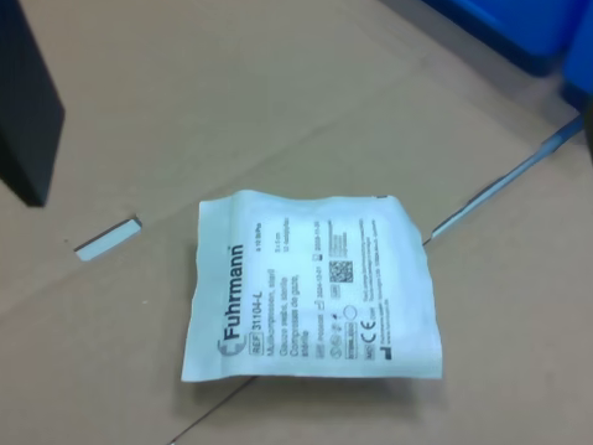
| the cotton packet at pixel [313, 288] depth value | 266 mm |
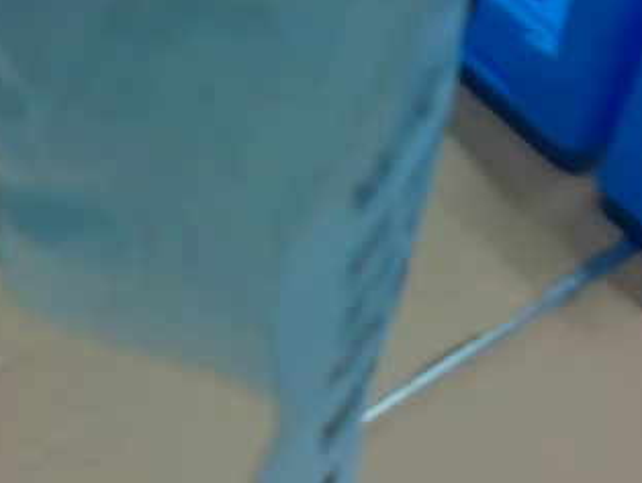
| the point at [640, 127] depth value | 380 mm |
